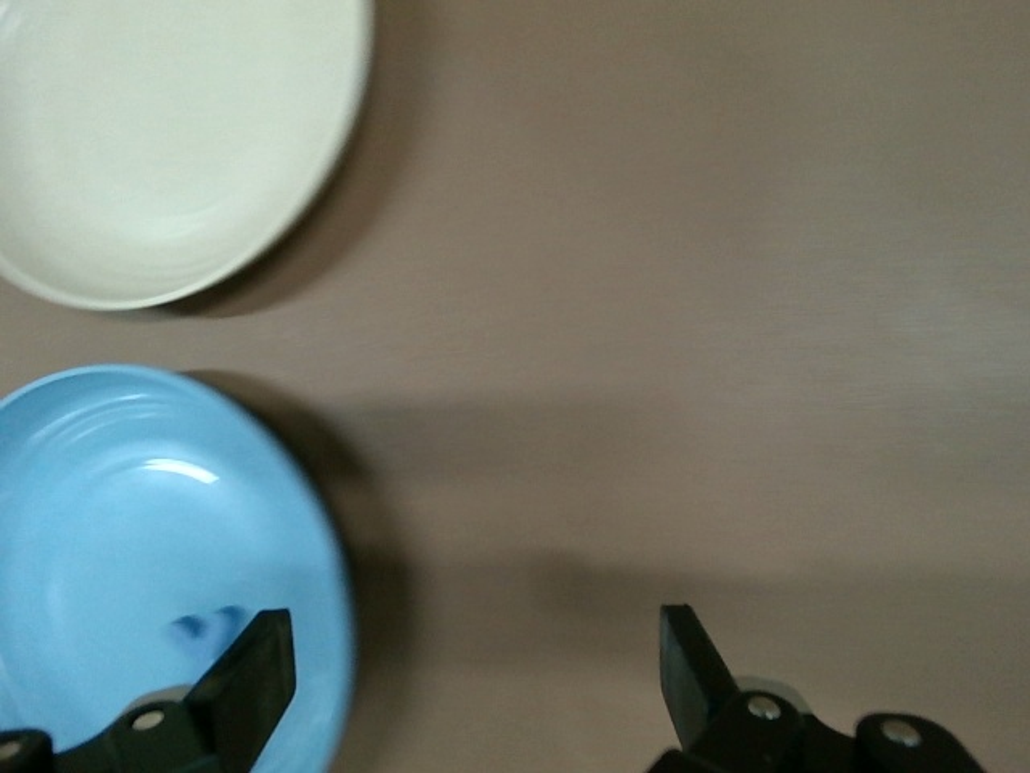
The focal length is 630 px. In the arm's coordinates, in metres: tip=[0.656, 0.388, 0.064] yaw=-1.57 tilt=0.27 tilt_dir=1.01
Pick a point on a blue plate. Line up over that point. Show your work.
Blue plate: pixel (158, 519)
Going straight down, the gripper lands at: (531, 553)
Offset right in the image ≈ -0.164 m
Offset up in the image ≈ 0.008 m
Image right, in the arm's axes = (cos(yaw), sin(yaw)) = (cos(-1.57), sin(-1.57)) = (0.001, -1.000)
Image up, in the arm's axes = (-sin(yaw), cos(yaw)) = (1.000, 0.001)
Move = offset right × image right + offset up × image up = -0.164 × (0.001, -1.000) + 0.008 × (1.000, 0.001) = (0.008, 0.164) m
Goal = tip + move = (0.656, 0.388) + (0.008, 0.164) = (0.664, 0.552) m
Distance to move = √(0.008² + 0.164²) = 0.164 m
Already lined up (within 0.02 m)? 0.164 ≥ 0.02, so no
